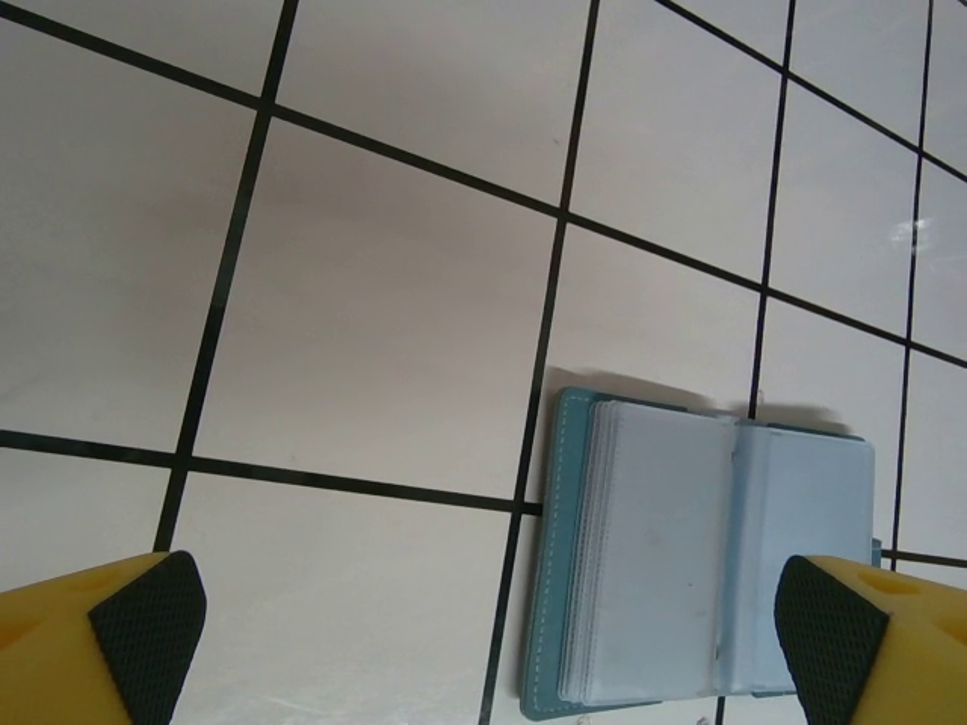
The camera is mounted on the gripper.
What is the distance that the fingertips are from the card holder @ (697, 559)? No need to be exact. roughly 0.14 m
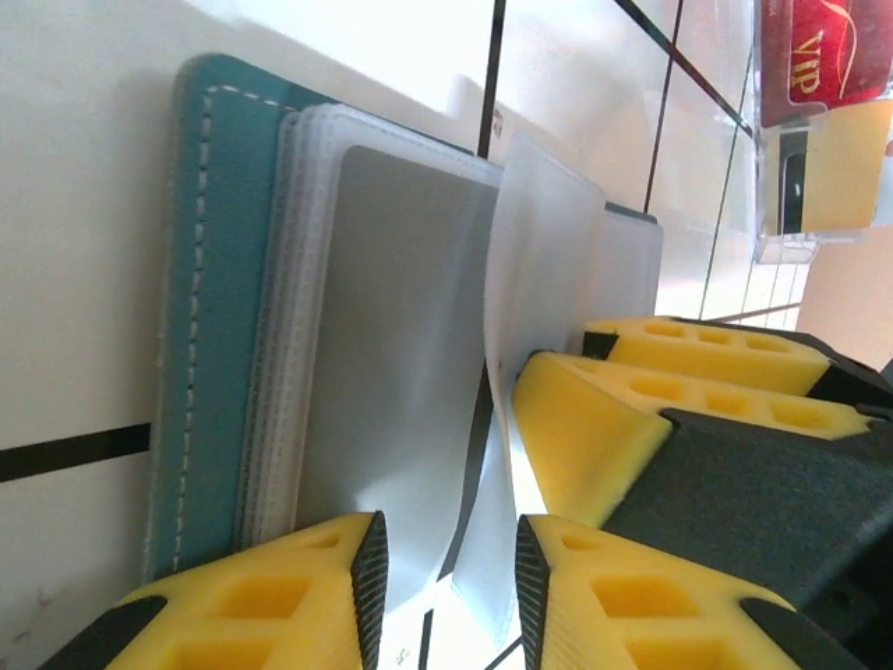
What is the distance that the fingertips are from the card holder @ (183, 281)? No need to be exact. roughly 0.06 m
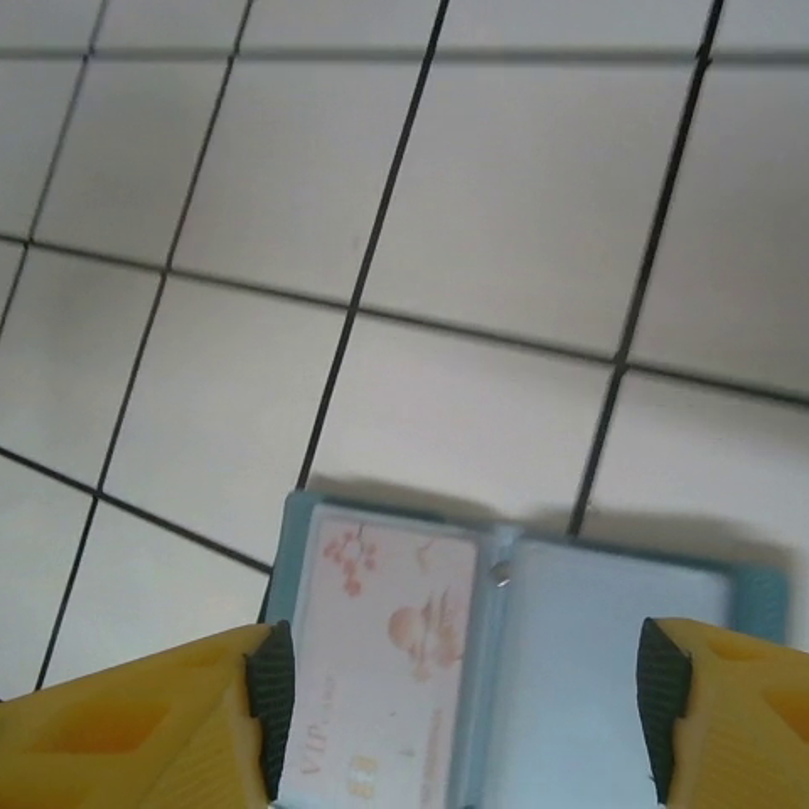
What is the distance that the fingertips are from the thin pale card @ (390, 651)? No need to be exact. roughly 0.12 m
